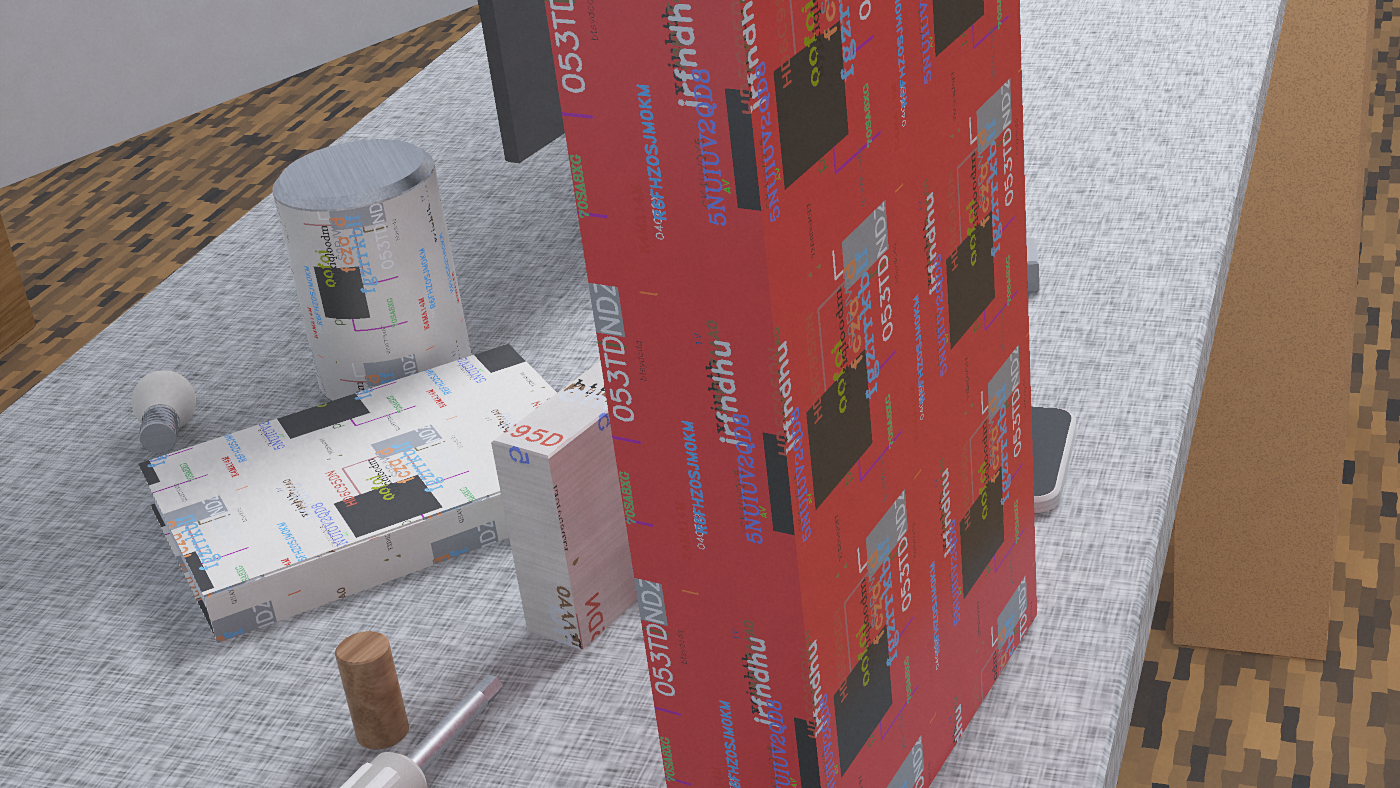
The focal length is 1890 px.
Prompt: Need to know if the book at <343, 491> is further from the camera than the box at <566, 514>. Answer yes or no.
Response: Yes

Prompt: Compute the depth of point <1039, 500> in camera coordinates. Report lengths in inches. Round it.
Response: 29 inches

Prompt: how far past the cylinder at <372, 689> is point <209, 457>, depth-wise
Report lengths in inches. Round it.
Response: 6 inches

